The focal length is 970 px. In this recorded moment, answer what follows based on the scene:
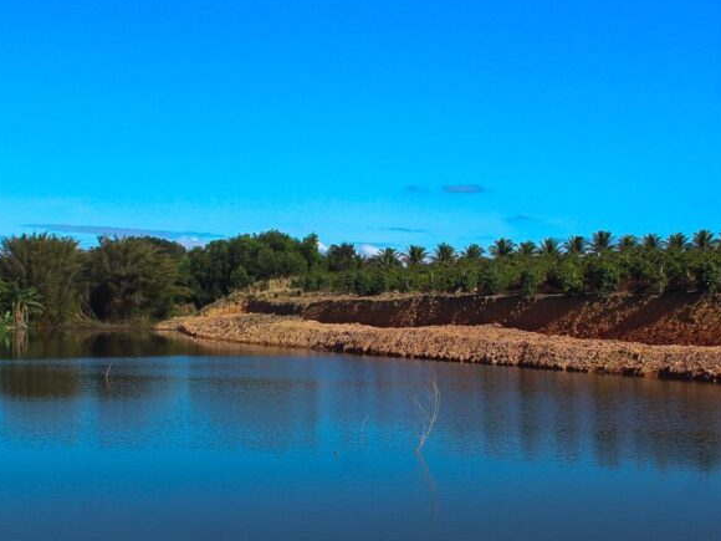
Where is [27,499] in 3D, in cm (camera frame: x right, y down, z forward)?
(-492, 339, 1408)

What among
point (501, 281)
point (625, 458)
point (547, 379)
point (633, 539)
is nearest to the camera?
point (633, 539)

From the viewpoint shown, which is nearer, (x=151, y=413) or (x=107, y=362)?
(x=151, y=413)

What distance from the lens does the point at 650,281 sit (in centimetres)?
4413

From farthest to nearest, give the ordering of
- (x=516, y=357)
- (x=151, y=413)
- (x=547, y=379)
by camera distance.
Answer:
(x=516, y=357) > (x=547, y=379) > (x=151, y=413)

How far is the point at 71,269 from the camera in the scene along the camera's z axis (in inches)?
2981

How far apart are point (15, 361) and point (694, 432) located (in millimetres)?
30398

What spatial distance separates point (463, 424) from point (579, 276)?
2689 centimetres

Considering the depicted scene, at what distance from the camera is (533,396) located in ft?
91.5

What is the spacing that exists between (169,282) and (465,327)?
117ft

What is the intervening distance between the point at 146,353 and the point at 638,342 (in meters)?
23.6

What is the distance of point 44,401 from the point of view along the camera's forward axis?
26745mm

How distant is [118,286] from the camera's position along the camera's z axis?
76.8 m

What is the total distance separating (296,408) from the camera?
2498 centimetres

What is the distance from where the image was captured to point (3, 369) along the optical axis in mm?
36856

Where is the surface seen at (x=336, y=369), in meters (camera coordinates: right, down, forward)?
(-0.96, 3.95, 38.13)

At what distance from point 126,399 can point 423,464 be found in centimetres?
1274

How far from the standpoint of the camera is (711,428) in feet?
70.0

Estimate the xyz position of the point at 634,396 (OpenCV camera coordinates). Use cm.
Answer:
(792, 364, 2795)

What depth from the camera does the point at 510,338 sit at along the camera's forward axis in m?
42.6

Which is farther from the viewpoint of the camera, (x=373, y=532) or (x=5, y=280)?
(x=5, y=280)

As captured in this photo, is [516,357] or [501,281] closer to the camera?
[516,357]

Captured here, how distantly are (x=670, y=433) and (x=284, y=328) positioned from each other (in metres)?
38.8
